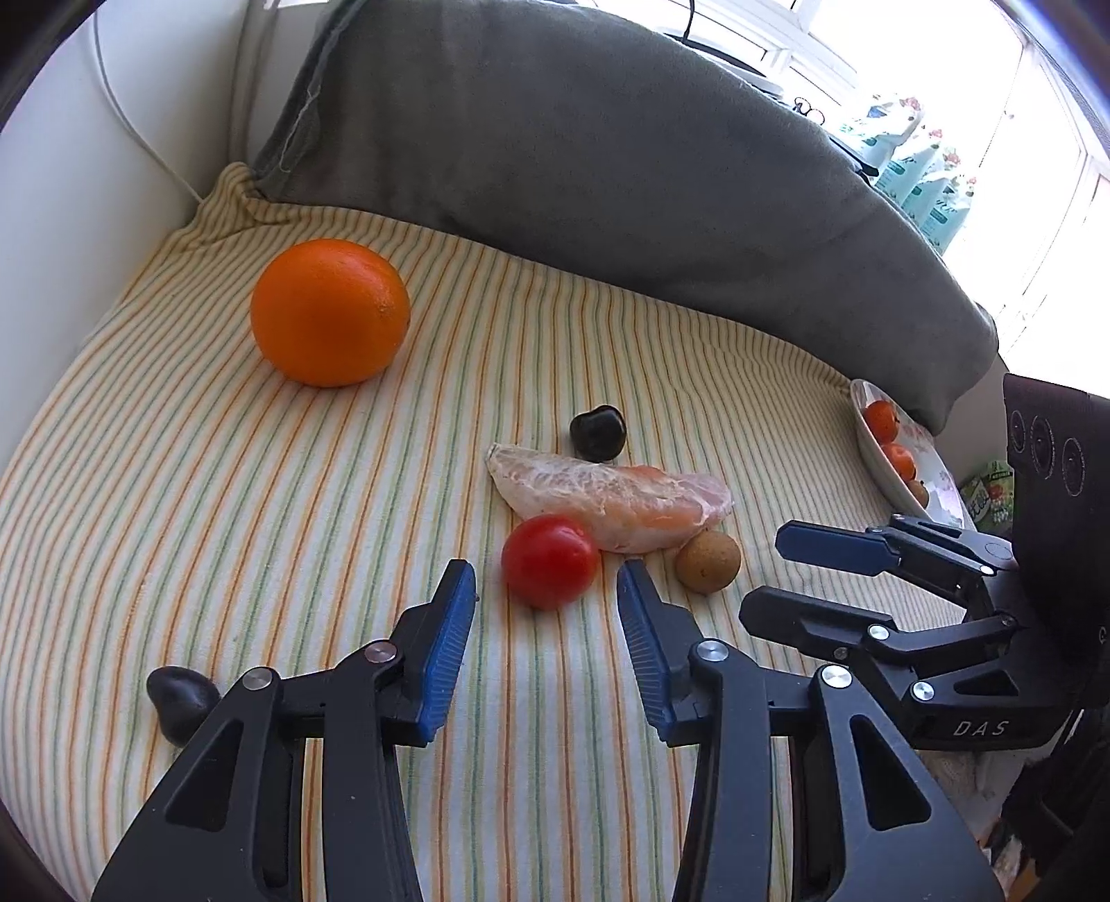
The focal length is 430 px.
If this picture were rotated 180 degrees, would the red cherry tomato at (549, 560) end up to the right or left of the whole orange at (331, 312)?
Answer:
Left
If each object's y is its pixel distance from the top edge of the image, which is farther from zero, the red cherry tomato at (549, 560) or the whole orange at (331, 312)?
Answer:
The red cherry tomato
